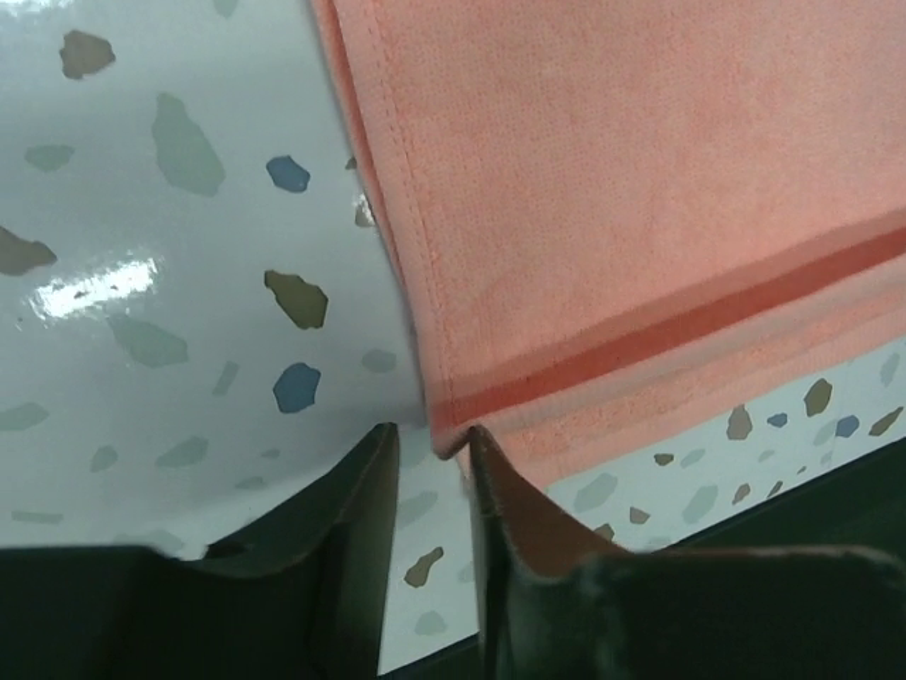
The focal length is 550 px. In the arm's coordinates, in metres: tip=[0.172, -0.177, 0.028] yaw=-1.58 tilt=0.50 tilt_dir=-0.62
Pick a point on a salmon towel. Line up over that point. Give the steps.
Salmon towel: pixel (640, 199)
Going straight down, the gripper lands at: (414, 400)
Gap right in the image ≈ 0.066 m
Gap up in the image ≈ 0.057 m
Image right, in the arm's axes = (cos(yaw), sin(yaw)) = (cos(-1.58), sin(-1.58)) = (-0.009, -1.000)
Image up, in the arm's axes = (-sin(yaw), cos(yaw)) = (1.000, -0.009)
Move = gap right × image right + gap up × image up = 0.066 × (-0.009, -1.000) + 0.057 × (1.000, -0.009) = (0.056, -0.067) m
Goal = tip + move = (0.172, -0.177) + (0.056, -0.067) = (0.228, -0.244) m
Length of the move = √(0.056² + (-0.067)²) = 0.087 m
Lined up already (within 0.02 m)? 0.087 ≥ 0.02, so no
